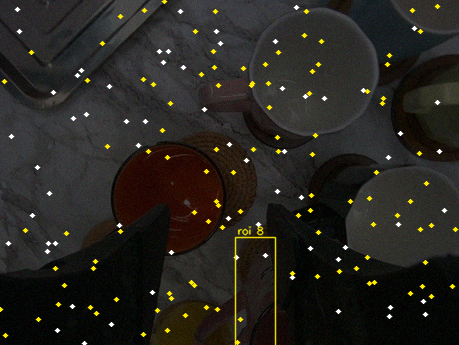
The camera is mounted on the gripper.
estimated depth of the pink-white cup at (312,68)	237 mm
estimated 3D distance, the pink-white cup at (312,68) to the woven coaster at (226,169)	128 mm
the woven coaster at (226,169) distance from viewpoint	300 mm
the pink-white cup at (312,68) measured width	77 mm
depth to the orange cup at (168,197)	280 mm
